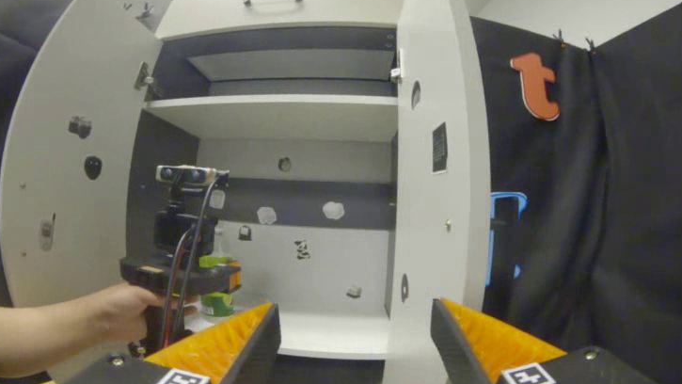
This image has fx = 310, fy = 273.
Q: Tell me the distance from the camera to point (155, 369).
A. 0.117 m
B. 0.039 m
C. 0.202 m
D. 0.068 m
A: D. 0.068 m
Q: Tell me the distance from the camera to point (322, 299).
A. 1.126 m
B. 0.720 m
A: B. 0.720 m
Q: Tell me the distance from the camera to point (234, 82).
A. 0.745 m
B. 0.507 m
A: A. 0.745 m
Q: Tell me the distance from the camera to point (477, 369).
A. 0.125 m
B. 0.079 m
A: B. 0.079 m
